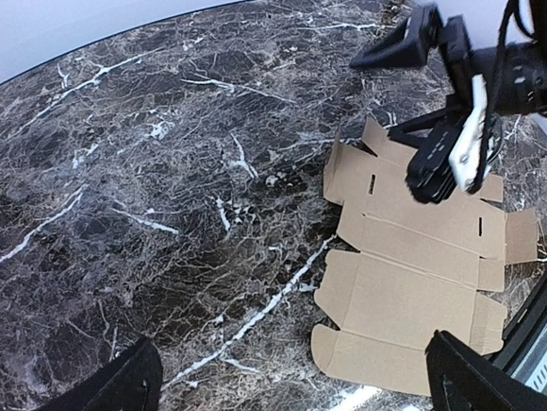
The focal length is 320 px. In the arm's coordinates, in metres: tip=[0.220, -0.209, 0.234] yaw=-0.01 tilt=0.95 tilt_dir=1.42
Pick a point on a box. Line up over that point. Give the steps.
Box: at (422, 264)
Spot straight below the gripper: (250, 355)
Offset right in the image ≈ 0.202 m
Offset up in the image ≈ 0.097 m
Image right, in the arm's axes = (cos(yaw), sin(yaw)) = (cos(-0.01), sin(-0.01)) = (1.000, -0.010)
Image up, in the arm's axes = (-sin(yaw), cos(yaw)) = (0.010, 1.000)
Move = offset right * image right + offset up * image up = 0.202 * (1.000, -0.010) + 0.097 * (0.010, 1.000) = (0.203, 0.095) m
Target = tip + move = (0.220, -0.209) + (0.203, 0.095) = (0.423, -0.114) m
Length of the move = sqrt(0.203^2 + 0.095^2) = 0.224 m
Lined up before the move (within 0.02 m)? 0.224 >= 0.02, so no
